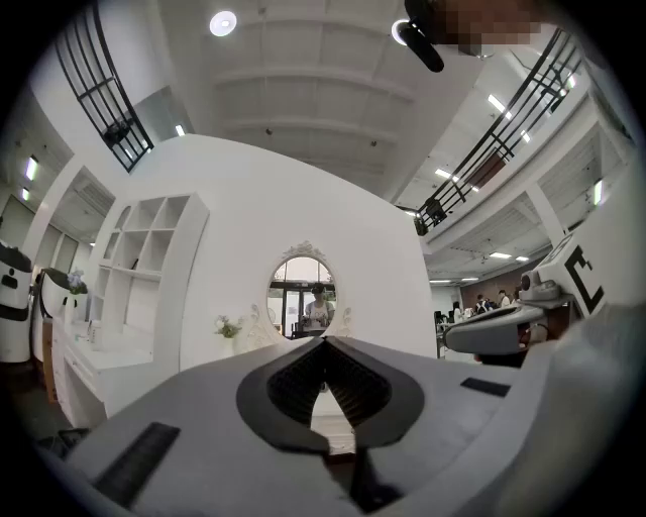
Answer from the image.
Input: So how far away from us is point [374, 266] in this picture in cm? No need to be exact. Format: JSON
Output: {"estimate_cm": 110}
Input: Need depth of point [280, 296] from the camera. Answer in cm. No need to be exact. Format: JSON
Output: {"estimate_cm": 96}
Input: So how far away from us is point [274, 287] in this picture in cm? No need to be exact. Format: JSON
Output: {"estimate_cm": 97}
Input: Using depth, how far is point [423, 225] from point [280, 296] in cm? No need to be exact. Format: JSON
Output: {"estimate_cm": 409}
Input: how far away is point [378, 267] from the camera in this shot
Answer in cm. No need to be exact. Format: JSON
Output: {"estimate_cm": 110}
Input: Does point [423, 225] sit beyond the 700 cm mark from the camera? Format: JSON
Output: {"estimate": false}
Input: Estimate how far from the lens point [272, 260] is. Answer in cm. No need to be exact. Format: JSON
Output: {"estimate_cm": 102}
